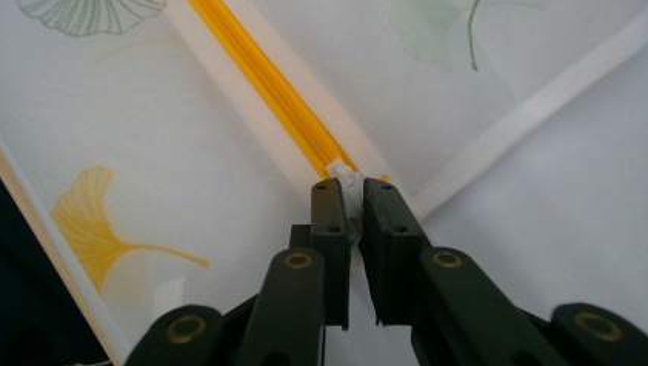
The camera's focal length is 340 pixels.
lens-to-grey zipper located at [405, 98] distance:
Not in view.
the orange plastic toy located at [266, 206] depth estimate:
Orange plastic toy not found.
3D distance between the orange zipper located at [267, 83] and the spot at pixel [14, 133]:
9.7 cm.
